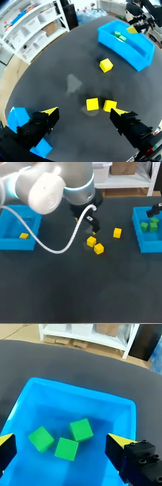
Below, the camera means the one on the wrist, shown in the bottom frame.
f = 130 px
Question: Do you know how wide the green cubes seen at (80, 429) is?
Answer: approximately 31 mm

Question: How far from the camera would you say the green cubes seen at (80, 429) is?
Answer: approximately 181 mm

